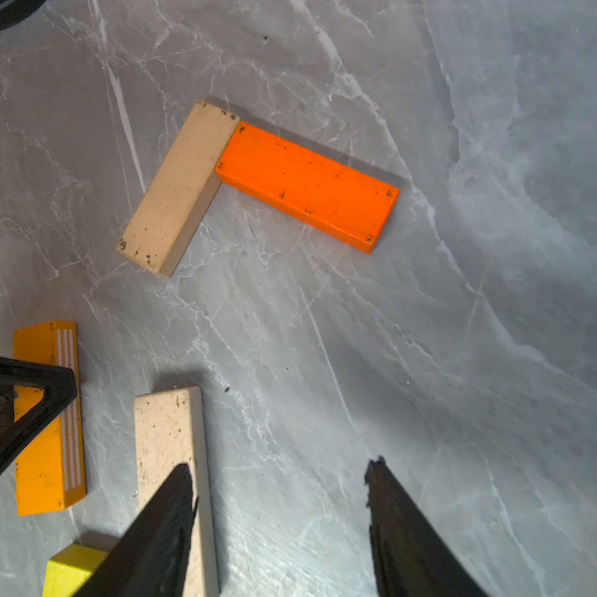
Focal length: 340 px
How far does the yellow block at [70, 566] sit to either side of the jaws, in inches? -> Left by 3.9 in
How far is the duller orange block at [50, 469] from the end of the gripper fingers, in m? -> 0.137 m
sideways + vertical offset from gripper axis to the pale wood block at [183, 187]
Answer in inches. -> Left by 2.1 in; up by 2.2 in
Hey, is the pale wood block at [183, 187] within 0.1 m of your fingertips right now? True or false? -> False
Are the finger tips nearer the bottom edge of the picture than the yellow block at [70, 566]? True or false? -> False
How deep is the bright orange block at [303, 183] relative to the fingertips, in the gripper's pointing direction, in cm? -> 10.5 cm
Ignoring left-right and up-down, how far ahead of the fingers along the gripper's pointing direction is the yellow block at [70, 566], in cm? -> 2.2 cm
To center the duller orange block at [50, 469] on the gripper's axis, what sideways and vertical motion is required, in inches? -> Left by 4.5 in; down by 2.3 in
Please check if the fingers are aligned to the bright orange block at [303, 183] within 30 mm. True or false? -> False
